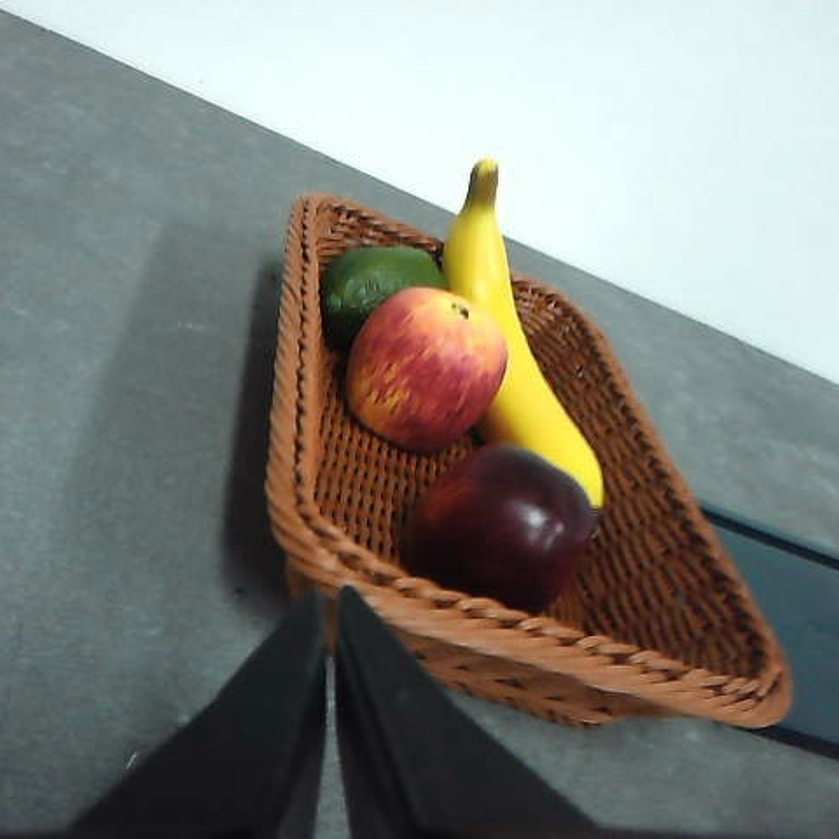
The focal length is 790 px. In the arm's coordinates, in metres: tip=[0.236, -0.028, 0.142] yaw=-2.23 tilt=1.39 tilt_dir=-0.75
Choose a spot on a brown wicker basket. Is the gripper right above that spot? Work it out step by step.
Brown wicker basket: at (299, 525)
Going straight down, the gripper lands: below the image
Offset right in the image ≈ 0.014 m
Offset up in the image ≈ 0.088 m
Image right, in the arm's axes = (cos(yaw), sin(yaw)) = (cos(-2.23), sin(-2.23)) = (-0.612, -0.790)
Image up, in the arm's axes = (-sin(yaw), cos(yaw)) = (0.790, -0.612)
Move = offset right × image right + offset up × image up = 0.014 × (-0.612, -0.790) + 0.088 × (0.790, -0.612) = (0.061, -0.065) m
Goal = tip + move = (0.236, -0.028) + (0.061, -0.065) = (0.297, -0.093) m
Length of the move = √(0.061² + (-0.065)²) = 0.089 m
Lined up (within 0.02 m)? 0.089 ≥ 0.02, so no
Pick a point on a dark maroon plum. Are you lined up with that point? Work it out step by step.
Dark maroon plum: at (507, 525)
Going straight down, the gripper lands: below the image
Offset right in the image ≈ 0.092 m
Offset up in the image ≈ 0.127 m
Image right, in the arm's axes = (cos(yaw), sin(yaw)) = (cos(-2.23), sin(-2.23)) = (-0.612, -0.790)
Image up, in the arm's axes = (-sin(yaw), cos(yaw)) = (0.790, -0.612)
Move = offset right × image right + offset up × image up = 0.092 × (-0.612, -0.790) + 0.127 × (0.790, -0.612) = (0.044, -0.150) m
Goal = tip + move = (0.236, -0.028) + (0.044, -0.150) = (0.280, -0.178) m
Length of the move = √(0.044² + (-0.150)²) = 0.156 m
Lined up (within 0.02 m)? 0.156 ≥ 0.02, so no
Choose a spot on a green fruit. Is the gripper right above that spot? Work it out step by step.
Green fruit: at (378, 278)
Going straight down, the gripper lands: below the image
Offset right in the image ≈ 0.046 m
Offset up in the image ≈ 0.284 m
Image right, in the arm's axes = (cos(yaw), sin(yaw)) = (cos(-2.23), sin(-2.23)) = (-0.612, -0.790)
Image up, in the arm's axes = (-sin(yaw), cos(yaw)) = (0.790, -0.612)
Move = offset right × image right + offset up × image up = 0.046 × (-0.612, -0.790) + 0.284 × (0.790, -0.612) = (0.196, -0.210) m
Goal = tip + move = (0.236, -0.028) + (0.196, -0.210) = (0.432, -0.238) m
Length of the move = √(0.196² + (-0.210)²) = 0.287 m
Lined up (within 0.02 m)? 0.287 ≥ 0.02, so no
